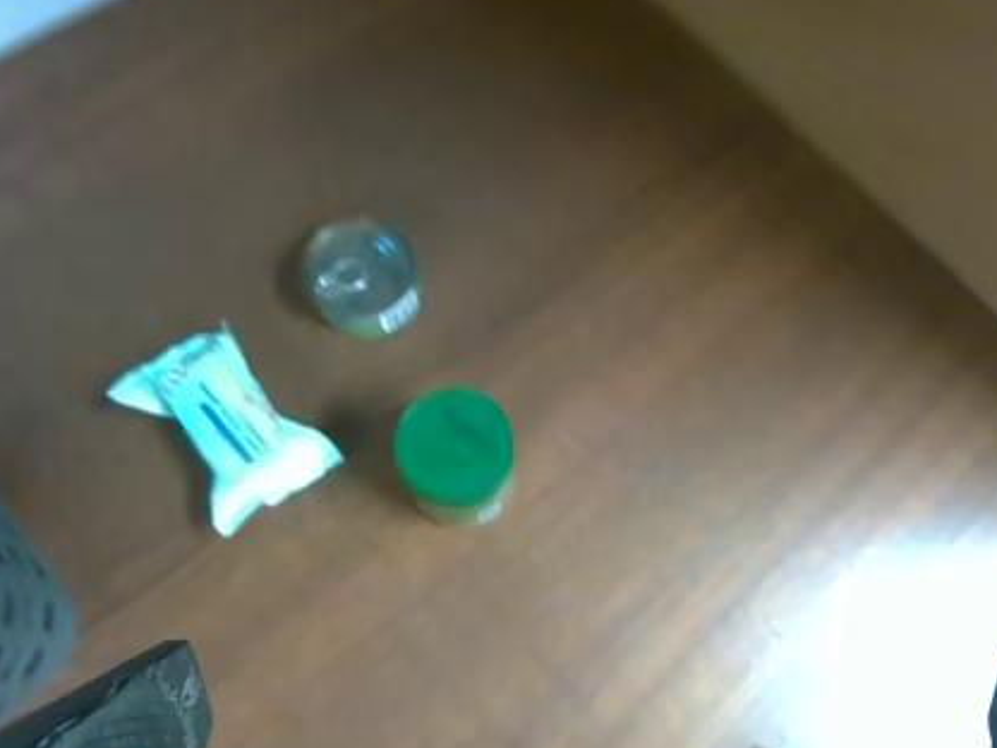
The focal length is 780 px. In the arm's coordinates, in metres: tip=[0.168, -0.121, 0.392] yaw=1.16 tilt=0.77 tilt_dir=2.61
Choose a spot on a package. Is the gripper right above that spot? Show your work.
Package: pixel (269, 456)
Spot straight below the gripper: (527, 674)
Offset right in the picture ≈ -0.161 m
Offset up in the picture ≈ 0.123 m
Picture right, in the arm's axes = (cos(yaw), sin(yaw)) = (cos(1.16), sin(1.16)) = (0.399, 0.917)
Picture up, in the arm's axes = (-sin(yaw), cos(yaw)) = (-0.917, 0.399)
Move = offset right · picture right + offset up · picture up = -0.161 · (0.399, 0.917) + 0.123 · (-0.917, 0.399) = (-0.177, -0.099) m
Goal = tip + move = (0.168, -0.121) + (-0.177, -0.099) = (-0.009, -0.220) m
Length of the move = √((-0.177)² + (-0.099)²) = 0.203 m
Lined up (within 0.02 m)? 0.203 ≥ 0.02, so no
